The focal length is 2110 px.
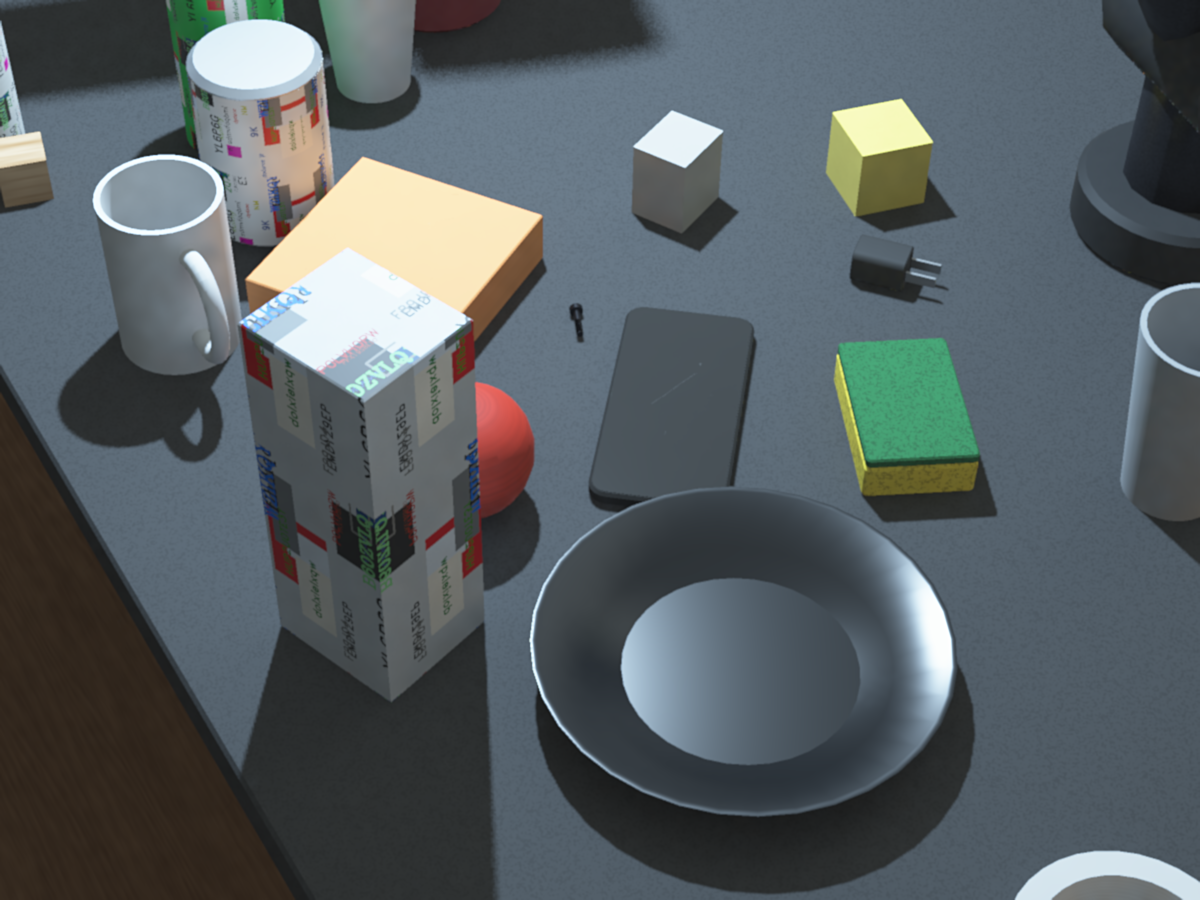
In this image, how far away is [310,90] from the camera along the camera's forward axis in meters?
1.149

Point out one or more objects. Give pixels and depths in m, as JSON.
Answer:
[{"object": "plate", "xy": [744, 651], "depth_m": 0.997}, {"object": "mug", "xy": [169, 266], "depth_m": 1.080}]

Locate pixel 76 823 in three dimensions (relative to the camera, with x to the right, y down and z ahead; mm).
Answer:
(-430, 307, 1731)

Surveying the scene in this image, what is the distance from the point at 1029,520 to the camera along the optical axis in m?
1.065

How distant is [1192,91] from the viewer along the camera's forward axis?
1.101 meters

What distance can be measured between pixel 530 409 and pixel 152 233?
0.215 metres

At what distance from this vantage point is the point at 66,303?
1.172 m

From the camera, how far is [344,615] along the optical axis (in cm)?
95.8

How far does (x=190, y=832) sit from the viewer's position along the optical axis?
1.726 metres

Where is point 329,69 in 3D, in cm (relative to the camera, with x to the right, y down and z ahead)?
(-17.1, -24.1, 133.4)

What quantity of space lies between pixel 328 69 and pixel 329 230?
203 mm

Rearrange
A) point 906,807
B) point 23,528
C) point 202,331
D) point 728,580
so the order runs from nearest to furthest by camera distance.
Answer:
point 906,807, point 728,580, point 202,331, point 23,528

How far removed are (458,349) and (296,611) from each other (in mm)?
182

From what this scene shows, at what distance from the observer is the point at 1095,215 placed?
1199 millimetres

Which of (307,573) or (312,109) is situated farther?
(312,109)

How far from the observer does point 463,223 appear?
117.7 cm

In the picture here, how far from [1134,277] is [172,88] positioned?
0.597m

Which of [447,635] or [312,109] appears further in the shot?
[312,109]
